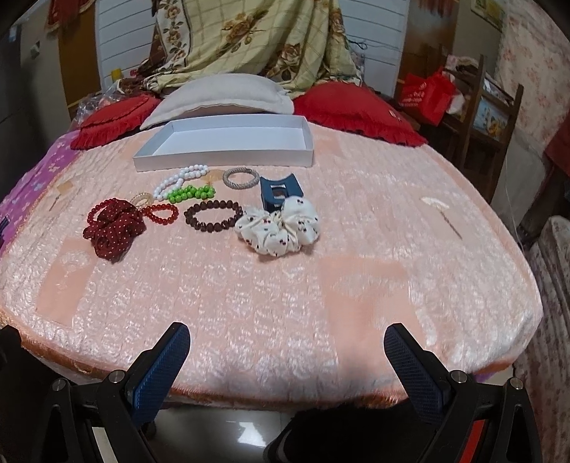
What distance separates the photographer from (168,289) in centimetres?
21.9

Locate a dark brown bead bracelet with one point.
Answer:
(213, 216)

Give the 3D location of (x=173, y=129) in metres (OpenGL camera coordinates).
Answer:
(-0.284, 0.270, -0.530)

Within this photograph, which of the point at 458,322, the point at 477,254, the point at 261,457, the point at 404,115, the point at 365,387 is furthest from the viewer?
the point at 404,115

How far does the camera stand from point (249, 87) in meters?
0.554

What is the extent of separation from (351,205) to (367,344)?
0.662 feet

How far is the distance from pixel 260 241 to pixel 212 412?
52.5 cm

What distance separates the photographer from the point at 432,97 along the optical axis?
2.942ft

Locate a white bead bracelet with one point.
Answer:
[180,181]

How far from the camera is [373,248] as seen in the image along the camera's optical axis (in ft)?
0.900

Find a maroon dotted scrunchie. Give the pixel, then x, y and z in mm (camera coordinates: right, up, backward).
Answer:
[113, 228], at (-213, 11, -242)

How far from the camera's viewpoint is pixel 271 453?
353 mm

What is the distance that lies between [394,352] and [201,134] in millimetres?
566

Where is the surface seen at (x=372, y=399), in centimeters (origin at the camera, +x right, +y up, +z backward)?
(7.7, -14.3, -15.9)

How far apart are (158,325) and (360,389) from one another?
19.2 centimetres

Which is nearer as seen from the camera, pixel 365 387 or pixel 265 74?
pixel 365 387

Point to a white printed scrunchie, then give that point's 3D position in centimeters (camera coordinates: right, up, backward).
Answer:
(279, 231), at (-0.6, 0.0, -24.5)

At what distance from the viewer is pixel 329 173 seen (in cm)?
39.5

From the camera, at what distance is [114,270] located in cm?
22.9

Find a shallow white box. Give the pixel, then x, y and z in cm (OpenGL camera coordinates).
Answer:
(223,156), at (-10.4, 13.0, -38.6)

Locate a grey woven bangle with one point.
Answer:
[241, 177]

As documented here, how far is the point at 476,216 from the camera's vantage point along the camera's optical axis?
360mm
